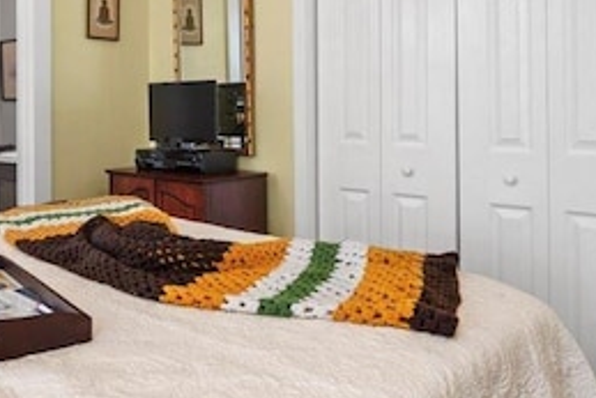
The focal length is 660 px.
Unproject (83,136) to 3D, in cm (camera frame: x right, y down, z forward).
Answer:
(-113, -33, 332)

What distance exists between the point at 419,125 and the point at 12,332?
2025mm

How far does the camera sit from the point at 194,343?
1103mm

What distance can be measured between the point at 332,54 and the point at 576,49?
1.00m

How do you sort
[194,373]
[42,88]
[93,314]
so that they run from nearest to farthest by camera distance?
[194,373] → [93,314] → [42,88]

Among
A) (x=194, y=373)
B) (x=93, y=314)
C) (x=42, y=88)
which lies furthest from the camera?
(x=42, y=88)

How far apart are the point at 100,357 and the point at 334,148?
2079 millimetres

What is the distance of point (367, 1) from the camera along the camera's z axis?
2.79 metres

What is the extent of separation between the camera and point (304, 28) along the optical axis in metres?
2.94

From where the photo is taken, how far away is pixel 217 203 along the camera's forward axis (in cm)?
292

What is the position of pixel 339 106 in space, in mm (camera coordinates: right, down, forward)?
(174, -422, 2957)

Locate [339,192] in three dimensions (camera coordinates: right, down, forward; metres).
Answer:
(0.17, -0.04, 3.01)

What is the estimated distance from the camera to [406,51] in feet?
8.90

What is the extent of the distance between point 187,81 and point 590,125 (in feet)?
6.13

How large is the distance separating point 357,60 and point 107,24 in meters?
1.41

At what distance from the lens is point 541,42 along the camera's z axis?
2400mm

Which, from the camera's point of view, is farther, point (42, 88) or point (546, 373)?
point (42, 88)

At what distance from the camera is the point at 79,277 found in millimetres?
1487

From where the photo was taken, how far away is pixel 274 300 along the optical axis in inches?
50.6

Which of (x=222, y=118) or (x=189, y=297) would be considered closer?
(x=189, y=297)

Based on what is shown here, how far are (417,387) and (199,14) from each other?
2.71 meters

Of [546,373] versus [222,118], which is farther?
[222,118]

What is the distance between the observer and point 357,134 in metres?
2.92
